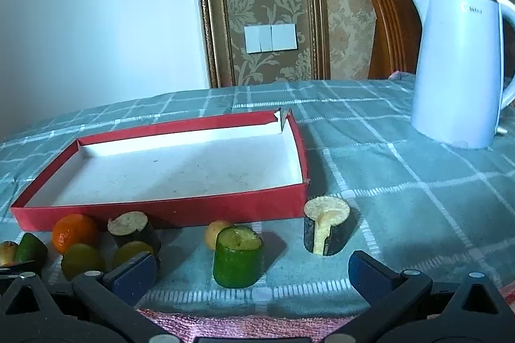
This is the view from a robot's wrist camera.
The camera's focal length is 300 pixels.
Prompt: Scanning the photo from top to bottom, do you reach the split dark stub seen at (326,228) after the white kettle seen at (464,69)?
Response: Yes

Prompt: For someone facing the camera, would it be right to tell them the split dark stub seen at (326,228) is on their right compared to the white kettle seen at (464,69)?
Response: Yes

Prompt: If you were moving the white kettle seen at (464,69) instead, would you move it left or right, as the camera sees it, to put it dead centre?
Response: Left

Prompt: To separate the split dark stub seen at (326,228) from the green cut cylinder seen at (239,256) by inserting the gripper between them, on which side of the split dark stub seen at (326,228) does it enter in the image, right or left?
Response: Left

